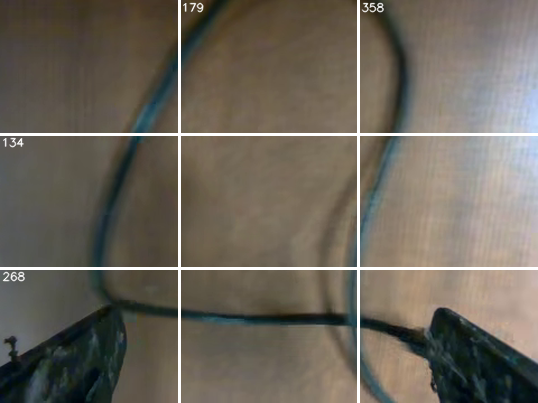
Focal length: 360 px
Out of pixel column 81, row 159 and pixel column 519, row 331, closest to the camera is pixel column 519, row 331.
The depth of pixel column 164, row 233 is twenty-five centimetres.
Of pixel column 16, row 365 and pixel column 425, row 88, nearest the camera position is pixel column 16, row 365.
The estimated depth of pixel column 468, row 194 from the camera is eighteen centimetres.
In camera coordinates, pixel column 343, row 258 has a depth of twenty-one centimetres.
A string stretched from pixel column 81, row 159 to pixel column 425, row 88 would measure twenty-four centimetres.
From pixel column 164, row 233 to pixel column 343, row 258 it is twelve centimetres.
